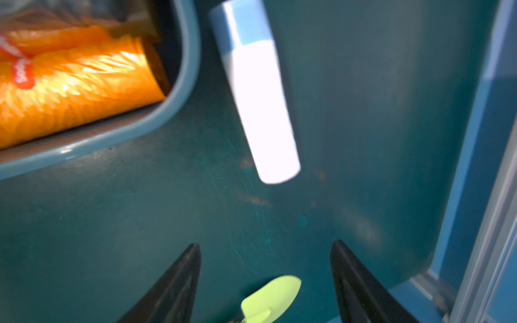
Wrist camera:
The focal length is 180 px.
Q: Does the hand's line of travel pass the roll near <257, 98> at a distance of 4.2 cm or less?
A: No.
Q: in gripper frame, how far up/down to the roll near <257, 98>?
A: 5.9 cm up.
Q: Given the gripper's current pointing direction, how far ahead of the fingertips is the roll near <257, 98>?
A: Approx. 9.8 cm.
